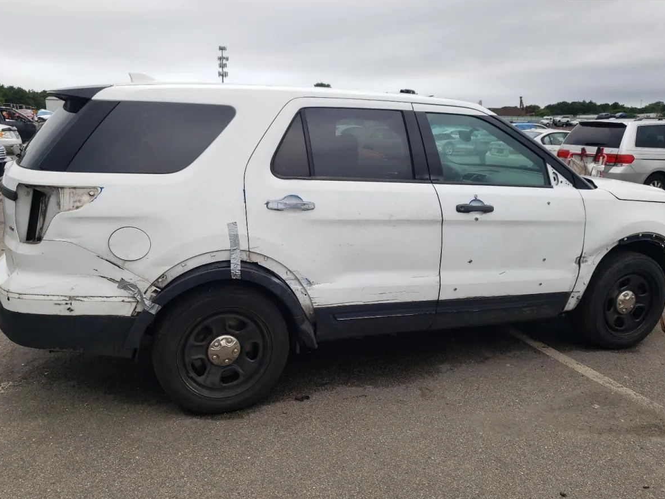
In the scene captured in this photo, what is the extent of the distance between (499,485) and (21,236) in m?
2.72

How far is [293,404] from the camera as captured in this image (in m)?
3.49

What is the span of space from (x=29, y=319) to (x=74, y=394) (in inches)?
28.6

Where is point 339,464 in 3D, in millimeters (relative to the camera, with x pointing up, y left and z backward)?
(-1077, -34, -2892)

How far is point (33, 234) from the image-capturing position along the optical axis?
299 cm

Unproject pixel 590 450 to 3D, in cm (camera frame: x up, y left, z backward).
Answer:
(-107, -137, -305)

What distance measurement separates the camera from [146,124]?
10.3 feet

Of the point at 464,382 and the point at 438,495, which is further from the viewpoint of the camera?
the point at 464,382

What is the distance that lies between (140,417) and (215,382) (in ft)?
1.52

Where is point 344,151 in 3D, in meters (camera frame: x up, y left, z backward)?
(0.59, -0.08, -3.48)

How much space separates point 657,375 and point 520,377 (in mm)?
1014

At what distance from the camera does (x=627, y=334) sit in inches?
174

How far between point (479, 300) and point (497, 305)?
6.5 inches

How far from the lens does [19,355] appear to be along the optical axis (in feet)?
13.3

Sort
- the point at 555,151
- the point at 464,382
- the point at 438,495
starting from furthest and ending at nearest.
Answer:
the point at 555,151 > the point at 464,382 > the point at 438,495

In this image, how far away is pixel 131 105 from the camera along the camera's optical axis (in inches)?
123

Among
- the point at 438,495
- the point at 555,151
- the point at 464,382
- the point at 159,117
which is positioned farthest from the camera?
the point at 555,151

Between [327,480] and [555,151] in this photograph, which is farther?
[555,151]

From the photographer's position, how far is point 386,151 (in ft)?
11.7

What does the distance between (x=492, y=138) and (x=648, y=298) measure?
1.85m

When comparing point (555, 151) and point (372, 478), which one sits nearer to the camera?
point (372, 478)

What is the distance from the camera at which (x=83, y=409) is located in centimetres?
335

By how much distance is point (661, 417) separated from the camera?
341 cm
